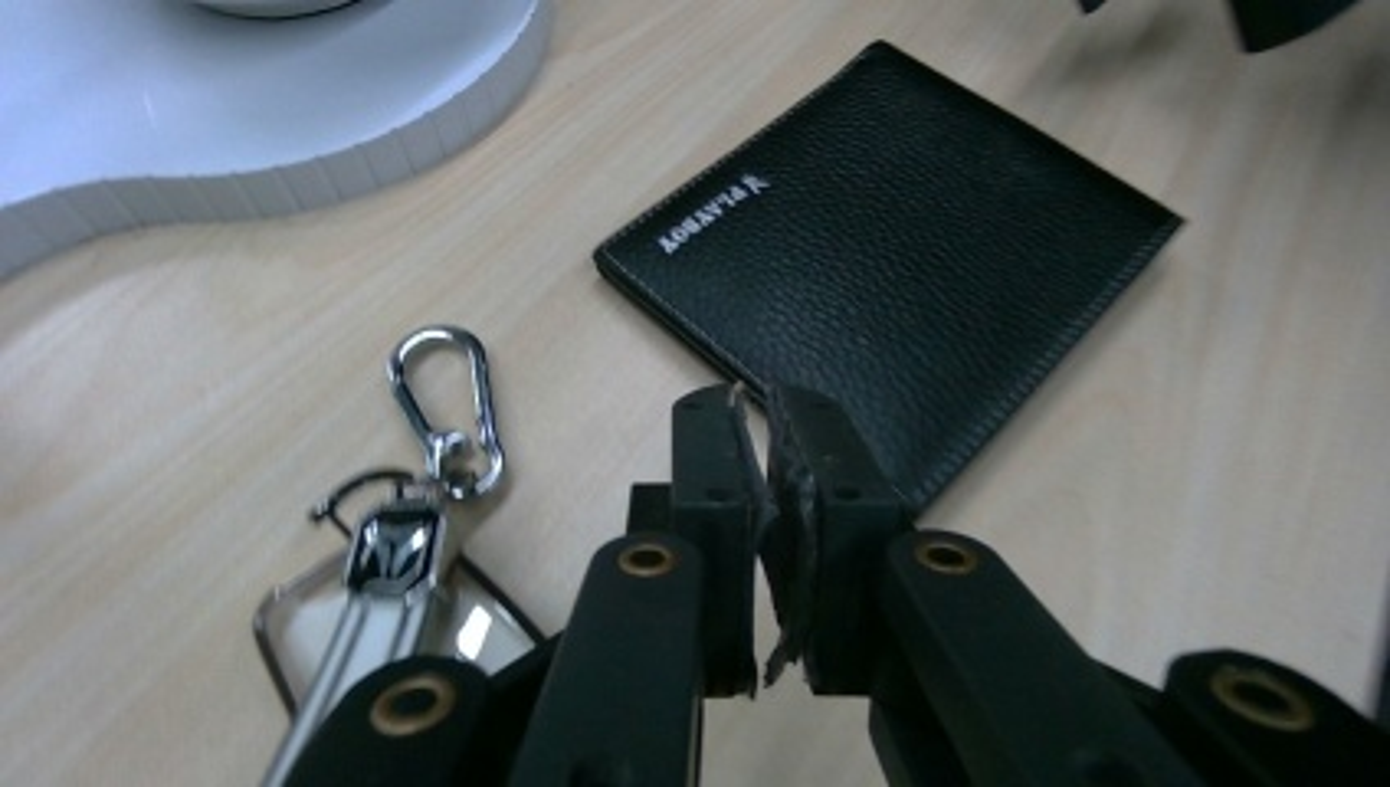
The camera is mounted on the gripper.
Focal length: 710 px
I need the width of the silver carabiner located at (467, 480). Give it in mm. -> 17 mm
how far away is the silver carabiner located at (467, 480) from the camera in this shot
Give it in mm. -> 147 mm
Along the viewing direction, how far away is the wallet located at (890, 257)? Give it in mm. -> 167 mm
